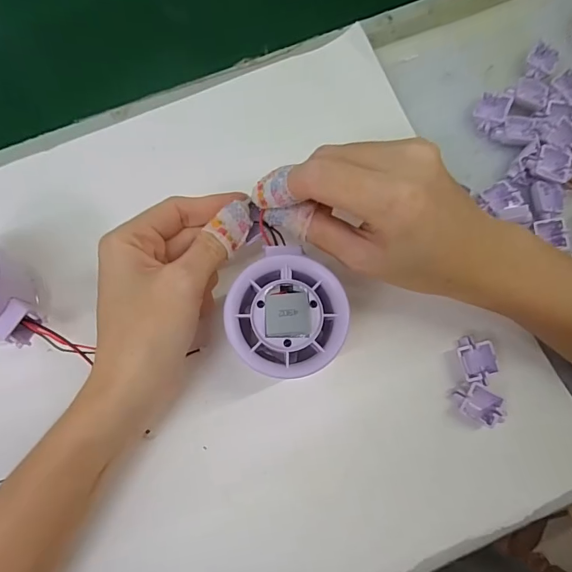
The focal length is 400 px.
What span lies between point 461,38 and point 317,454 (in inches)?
11.65

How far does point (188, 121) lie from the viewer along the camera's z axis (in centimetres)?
26.2

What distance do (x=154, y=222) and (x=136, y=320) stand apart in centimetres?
5.4

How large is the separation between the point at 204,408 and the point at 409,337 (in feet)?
0.43

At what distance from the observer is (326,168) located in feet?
0.57

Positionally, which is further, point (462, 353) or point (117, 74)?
point (117, 74)

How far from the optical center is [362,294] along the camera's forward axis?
0.25m

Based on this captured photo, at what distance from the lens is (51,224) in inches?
9.54

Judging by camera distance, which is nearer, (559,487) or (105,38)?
(559,487)

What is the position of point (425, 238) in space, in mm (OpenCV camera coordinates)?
(60, -19, 179)

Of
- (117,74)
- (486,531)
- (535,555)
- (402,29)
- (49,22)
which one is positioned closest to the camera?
(486,531)

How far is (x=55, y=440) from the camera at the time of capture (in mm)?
162

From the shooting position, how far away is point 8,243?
23.1 centimetres

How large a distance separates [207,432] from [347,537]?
0.10 m

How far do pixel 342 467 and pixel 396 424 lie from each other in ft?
0.13

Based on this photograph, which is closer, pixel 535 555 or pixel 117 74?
pixel 117 74

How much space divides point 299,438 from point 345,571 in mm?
74

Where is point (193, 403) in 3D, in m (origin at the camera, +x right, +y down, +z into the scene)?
(-0.055, 0.070, 0.226)

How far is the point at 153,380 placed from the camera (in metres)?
0.17

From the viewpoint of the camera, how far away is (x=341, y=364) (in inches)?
9.62

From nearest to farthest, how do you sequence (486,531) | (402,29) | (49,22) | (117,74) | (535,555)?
(486,531), (402,29), (49,22), (117,74), (535,555)

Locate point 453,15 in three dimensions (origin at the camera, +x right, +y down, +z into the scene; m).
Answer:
(0.120, -0.192, 0.323)

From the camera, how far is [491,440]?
222 millimetres
